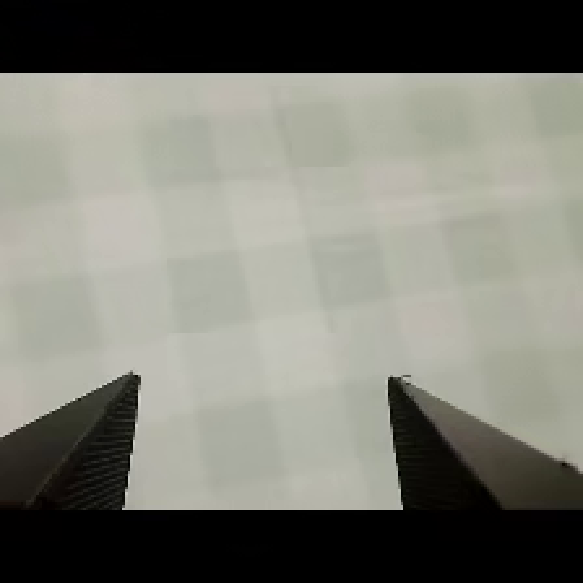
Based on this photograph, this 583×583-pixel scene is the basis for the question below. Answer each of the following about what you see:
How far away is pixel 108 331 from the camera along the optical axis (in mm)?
308

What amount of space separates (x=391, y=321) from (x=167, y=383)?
12.2 cm

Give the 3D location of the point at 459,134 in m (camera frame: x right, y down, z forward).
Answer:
(0.109, -0.097, 0.363)

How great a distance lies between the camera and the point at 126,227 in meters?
0.320

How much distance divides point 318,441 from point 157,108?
0.194 meters

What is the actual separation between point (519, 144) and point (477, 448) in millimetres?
322

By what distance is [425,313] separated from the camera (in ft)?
1.107

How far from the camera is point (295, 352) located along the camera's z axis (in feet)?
1.055

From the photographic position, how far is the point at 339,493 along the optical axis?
0.311 metres

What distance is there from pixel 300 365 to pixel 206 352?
0.048 meters

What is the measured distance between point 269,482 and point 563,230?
221 millimetres

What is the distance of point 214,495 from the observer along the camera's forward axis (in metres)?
0.301

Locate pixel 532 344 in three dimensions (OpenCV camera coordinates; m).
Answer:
(0.143, 0.024, 0.344)

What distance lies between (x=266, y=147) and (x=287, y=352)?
0.370 feet

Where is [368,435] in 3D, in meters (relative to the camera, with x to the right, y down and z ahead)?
(0.049, 0.069, 0.319)

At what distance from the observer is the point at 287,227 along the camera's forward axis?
0.334 metres

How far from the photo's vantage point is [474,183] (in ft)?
1.174

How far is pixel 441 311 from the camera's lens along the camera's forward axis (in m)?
0.339
